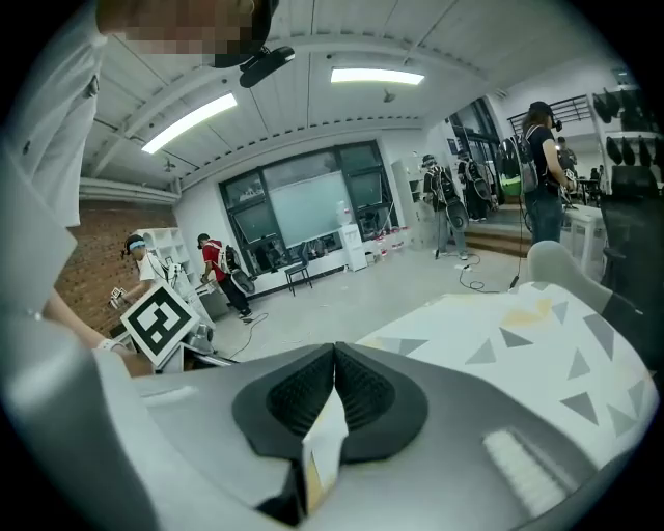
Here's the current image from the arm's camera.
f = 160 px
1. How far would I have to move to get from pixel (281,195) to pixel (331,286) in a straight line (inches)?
81.1 in
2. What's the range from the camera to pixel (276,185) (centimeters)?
285.6 cm
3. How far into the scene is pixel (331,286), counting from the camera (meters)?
2.540 m
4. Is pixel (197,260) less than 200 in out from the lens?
yes
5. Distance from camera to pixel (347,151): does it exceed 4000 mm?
no
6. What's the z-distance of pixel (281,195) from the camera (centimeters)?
291.5 cm
